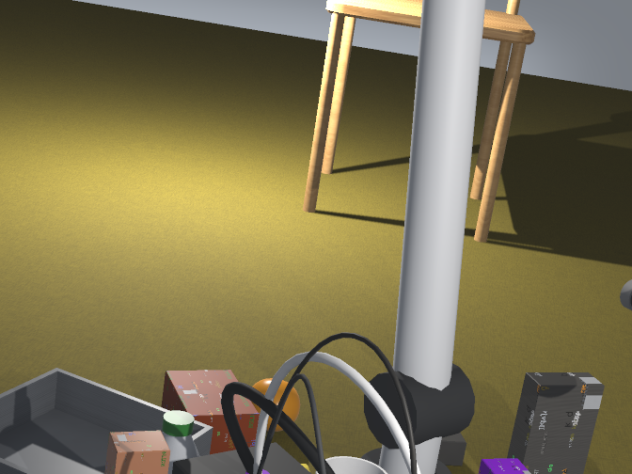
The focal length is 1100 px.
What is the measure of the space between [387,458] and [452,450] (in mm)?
147

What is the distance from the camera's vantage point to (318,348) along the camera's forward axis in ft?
3.006

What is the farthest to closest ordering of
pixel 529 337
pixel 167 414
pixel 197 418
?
pixel 529 337
pixel 197 418
pixel 167 414

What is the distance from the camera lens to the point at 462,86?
3.822 ft

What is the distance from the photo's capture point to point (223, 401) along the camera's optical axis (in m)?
1.037

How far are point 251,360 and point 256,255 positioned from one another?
1.607 feet

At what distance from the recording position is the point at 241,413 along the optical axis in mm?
1322

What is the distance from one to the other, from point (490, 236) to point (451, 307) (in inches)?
49.10

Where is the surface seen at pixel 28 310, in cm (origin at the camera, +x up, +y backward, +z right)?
(-11.1, -166.2, -43.4)

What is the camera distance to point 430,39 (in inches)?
45.80

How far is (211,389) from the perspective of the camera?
137.1 centimetres

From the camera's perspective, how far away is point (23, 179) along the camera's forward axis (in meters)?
2.332

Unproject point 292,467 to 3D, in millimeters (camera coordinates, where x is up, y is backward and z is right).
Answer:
(-223, -1064, -22)

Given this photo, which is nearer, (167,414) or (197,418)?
(167,414)

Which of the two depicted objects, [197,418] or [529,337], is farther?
[529,337]

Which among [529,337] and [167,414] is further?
[529,337]

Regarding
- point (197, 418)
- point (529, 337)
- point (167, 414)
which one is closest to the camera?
point (167, 414)

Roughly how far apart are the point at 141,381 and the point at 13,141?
51.36 inches

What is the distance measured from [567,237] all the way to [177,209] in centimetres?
90.2

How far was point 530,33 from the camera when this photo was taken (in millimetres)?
2263

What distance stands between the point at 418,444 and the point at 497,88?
1577 mm

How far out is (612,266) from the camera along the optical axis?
235.7 centimetres

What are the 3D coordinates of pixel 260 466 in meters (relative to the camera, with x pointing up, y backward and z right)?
(-0.211, -1.013, -0.051)
